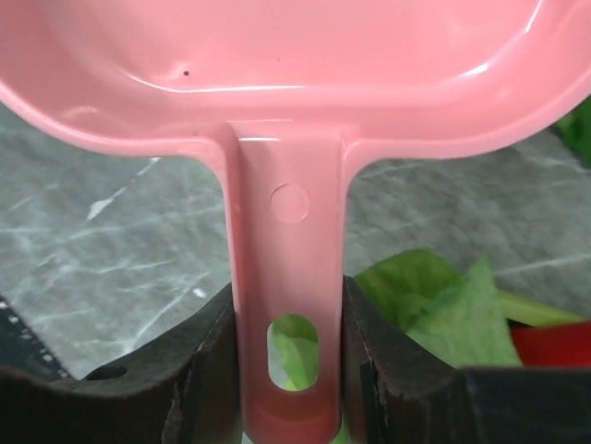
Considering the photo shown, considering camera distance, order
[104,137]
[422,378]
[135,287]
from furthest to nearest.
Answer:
[135,287]
[104,137]
[422,378]

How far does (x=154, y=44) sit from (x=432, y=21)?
0.222 ft

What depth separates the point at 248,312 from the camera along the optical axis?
0.388ft

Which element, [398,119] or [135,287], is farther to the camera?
[135,287]

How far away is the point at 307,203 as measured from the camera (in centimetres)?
10.8

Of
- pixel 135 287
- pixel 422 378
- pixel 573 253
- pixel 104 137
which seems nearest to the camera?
pixel 422 378

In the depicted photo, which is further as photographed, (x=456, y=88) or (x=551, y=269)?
(x=551, y=269)

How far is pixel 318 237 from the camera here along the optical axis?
0.364 feet

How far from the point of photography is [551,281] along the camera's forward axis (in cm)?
27.2

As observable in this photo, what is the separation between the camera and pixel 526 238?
26.9 centimetres

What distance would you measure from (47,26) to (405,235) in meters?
0.22

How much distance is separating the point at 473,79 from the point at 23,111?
10.0 centimetres

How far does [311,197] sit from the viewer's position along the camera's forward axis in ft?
0.35

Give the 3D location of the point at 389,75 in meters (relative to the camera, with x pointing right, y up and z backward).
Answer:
(0.023, 0.036, -0.117)

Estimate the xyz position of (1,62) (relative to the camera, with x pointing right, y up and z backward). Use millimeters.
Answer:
(-60, 33, -99)

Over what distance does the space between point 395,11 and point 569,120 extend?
174 millimetres

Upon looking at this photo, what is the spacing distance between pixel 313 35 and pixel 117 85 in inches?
1.98

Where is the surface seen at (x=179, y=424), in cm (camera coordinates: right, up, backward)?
(-1.7, -2.9, -6.9)

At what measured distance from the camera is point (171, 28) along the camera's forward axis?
11.7 centimetres

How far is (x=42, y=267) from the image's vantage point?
34.4 centimetres

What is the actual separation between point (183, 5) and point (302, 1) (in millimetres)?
29

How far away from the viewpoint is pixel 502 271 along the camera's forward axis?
27.7cm

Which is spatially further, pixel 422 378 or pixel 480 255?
pixel 480 255
